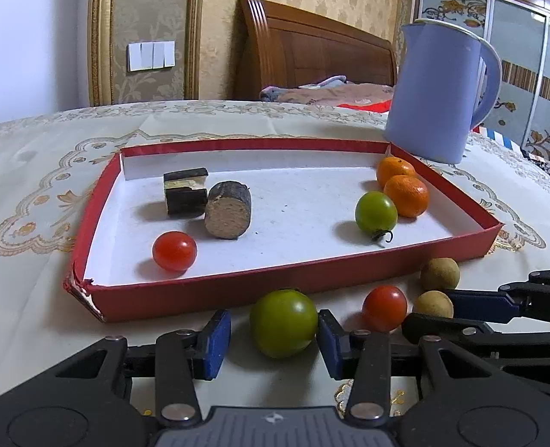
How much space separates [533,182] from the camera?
1.601ft

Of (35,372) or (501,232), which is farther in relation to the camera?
(501,232)

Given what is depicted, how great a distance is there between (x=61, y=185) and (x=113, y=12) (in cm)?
73.8

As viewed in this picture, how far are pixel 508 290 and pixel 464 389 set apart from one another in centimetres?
12.8

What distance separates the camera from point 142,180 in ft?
0.970

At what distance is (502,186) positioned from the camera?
0.421 metres

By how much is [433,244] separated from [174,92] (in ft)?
3.376

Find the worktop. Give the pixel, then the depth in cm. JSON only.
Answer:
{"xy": [18, 298], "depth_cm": 15.4}

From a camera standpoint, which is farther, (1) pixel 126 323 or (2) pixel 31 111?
(2) pixel 31 111

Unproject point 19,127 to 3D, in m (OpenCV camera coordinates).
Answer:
(-0.523, -0.207, 0.486)

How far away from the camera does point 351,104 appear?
1.224 m

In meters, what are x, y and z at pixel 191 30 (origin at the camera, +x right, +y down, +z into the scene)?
(-0.279, -0.658, 0.927)

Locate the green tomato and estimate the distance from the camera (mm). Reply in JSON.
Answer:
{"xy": [283, 323], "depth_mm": 134}

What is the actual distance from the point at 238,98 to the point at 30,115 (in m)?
0.818

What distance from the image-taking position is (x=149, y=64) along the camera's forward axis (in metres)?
0.868

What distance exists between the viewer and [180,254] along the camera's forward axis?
0.610ft

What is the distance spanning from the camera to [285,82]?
1.306 metres

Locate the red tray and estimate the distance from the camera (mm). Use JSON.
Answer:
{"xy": [190, 293], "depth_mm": 153}

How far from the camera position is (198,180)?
0.804 feet
